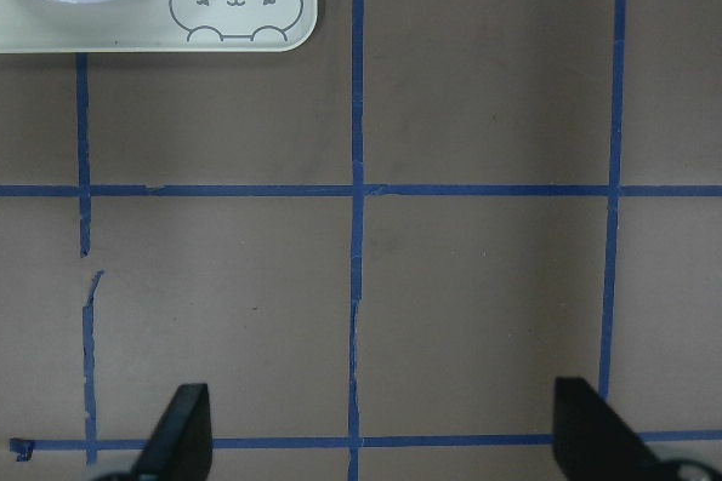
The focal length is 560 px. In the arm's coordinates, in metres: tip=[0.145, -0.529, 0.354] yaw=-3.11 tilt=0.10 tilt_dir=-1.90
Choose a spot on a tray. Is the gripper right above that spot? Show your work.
Tray: pixel (129, 34)
Where the gripper would land: (337, 247)
Offset right in the image: about -0.179 m
Offset up in the image: about 0.195 m
Image right, in the arm's axes = (cos(yaw), sin(yaw)) = (cos(-3.11), sin(-3.11)) = (-1.000, -0.032)
Image up, in the arm's axes = (-sin(yaw), cos(yaw)) = (0.032, -1.000)
Move = offset right * image right + offset up * image up = -0.179 * (-1.000, -0.032) + 0.195 * (0.032, -1.000) = (0.185, -0.189) m
New position = tip + move = (0.145, -0.529) + (0.185, -0.189) = (0.330, -0.718) m
Distance to move = sqrt(0.185^2 + (-0.189)^2) = 0.264 m
Lined up (within 0.02 m)? 0.264 >= 0.02, so no
